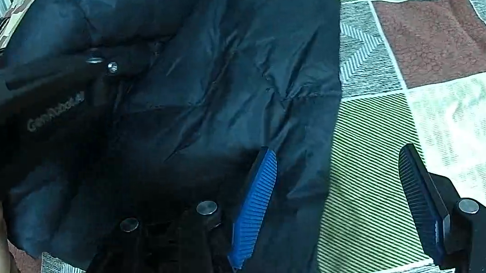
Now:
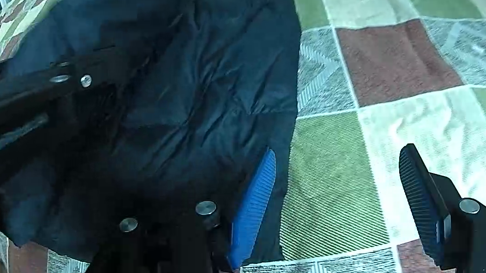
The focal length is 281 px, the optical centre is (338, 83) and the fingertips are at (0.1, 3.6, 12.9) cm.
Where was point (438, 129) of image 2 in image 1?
out of view
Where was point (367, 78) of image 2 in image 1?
[414, 55]
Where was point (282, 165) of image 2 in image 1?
[325, 160]
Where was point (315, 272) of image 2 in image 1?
out of view
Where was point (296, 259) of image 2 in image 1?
out of view
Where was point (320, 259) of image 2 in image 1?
out of view
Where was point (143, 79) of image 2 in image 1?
[159, 54]
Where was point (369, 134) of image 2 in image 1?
[421, 121]
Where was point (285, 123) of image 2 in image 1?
[327, 109]
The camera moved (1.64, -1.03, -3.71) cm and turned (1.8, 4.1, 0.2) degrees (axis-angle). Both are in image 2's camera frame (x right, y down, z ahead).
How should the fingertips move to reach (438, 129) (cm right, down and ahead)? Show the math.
In image 1: out of view, so can't triangulate
Depth ≈ 20.9 cm
Right of the camera ≈ 7.8 cm
Down from the camera ≈ 3.6 cm
From the fingertips = (right, down, depth) - fingertips = (7.8, 3.6, 20.9) - (0.1, 3.6, 12.9) = (7.7, 0.0, 8.0) cm
Between the fingers? no
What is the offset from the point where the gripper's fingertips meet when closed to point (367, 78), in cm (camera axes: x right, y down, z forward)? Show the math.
In image 1: (414, 55)
Lens distortion: small
Without the rotation = (414, 55) rotated by (-1.8, -4.1, -0.2) degrees = (393, 64)
Parallax in x = 393 - 367 = 26 px
Pixels from centre = 393 - 338 = 55 px
Depth = (focal length · move right - pixels from centre · move ahead) / parallax = (281 · 1.64 - 55 · (-3.71)) / 26 = (460.84 - (-204.05)) / 26 = 664.89 / 26 = 25.6 cm
Right of the camera = (x - centre x) · depth / focal length = (367 - 338) · 25.6 / 281 = 2.6 cm
Down from the camera = (y - centre y) · depth / focal length = (78 - 83) · 25.6 / 281 = -0.5 cm
From the fingertips = (right, down, depth) - fingertips = (2.6, -0.5, 25.6) - (0.1, 3.6, 12.9) = (2.5, -4.1, 12.7) cm
Between the fingers? no
